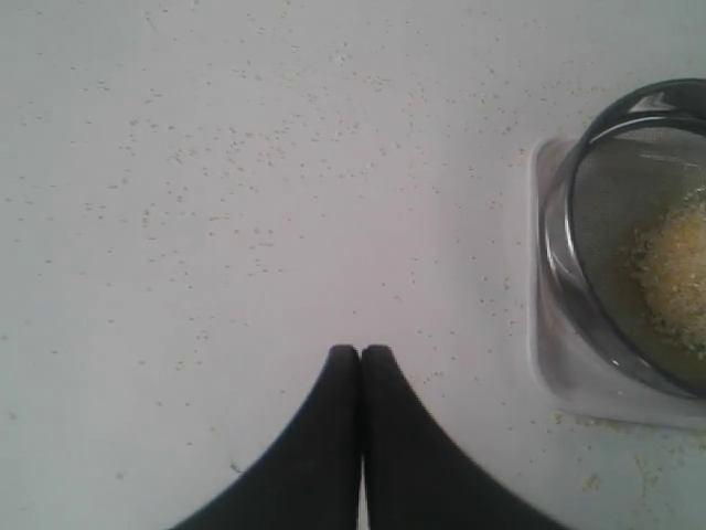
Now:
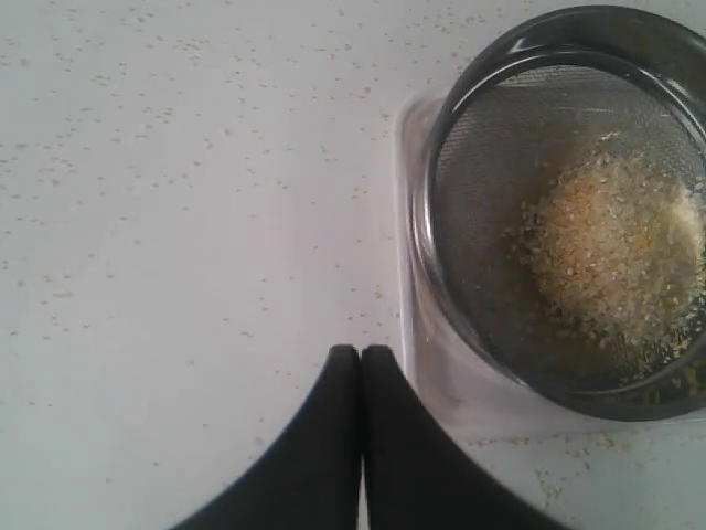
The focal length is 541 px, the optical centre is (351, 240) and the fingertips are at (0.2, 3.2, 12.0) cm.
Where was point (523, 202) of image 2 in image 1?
[636, 229]
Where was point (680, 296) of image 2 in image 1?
out of view
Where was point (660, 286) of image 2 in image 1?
out of view
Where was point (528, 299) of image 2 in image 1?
[636, 308]
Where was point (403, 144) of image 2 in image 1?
[536, 172]
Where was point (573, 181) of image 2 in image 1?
[679, 218]
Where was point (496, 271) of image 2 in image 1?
[610, 281]
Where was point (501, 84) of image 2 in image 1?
[621, 136]
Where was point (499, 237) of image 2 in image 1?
[612, 255]
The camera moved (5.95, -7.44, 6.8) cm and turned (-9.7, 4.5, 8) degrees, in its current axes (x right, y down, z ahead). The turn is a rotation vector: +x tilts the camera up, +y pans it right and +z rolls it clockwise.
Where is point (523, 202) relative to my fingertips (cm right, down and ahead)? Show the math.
Match in image 1: (636, 229)
Lens distortion: small
With the camera's turn undone = (636, 229) rotated by (9.7, -4.5, -8) degrees = (579, 102)
Parallax in y = 102 - 202 = -100 px
Pixels from centre = 102 - 240 = -138 px
Depth = (focal length * move down - pixels from centre * move ahead) / parallax = (541 * (-7.44) - (-138) * 6.8) / (-100) = (-4025.04 - (-938.4)) / (-100) = -3086.64 / (-100) = 30.9 cm
Right of the camera = (x - centre x) * depth / focal length = (523 - 351) * 30.9 / 541 = 9.8 cm
Down from the camera = (y - centre y) * depth / focal length = (202 - 240) * 30.9 / 541 = -2.2 cm
From the fingertips = (right, down, depth) - fingertips = (9.8, -2.2, 30.9) - (0.2, 3.2, 12.0) = (9.6, -5.4, 18.9) cm
Between the fingers? no
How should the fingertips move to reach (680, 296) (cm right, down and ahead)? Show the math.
Match in image 1: out of view, so can't triangulate
Depth by eye ~ 30.9 cm
Right of the camera ~ 18.5 cm
Down from the camera ~ 3.2 cm
From the fingertips = (right, down, depth) - fingertips = (18.5, 3.2, 30.9) - (0.2, 3.2, 12.0) = (18.3, 0.0, 18.9) cm
Between the fingers? no
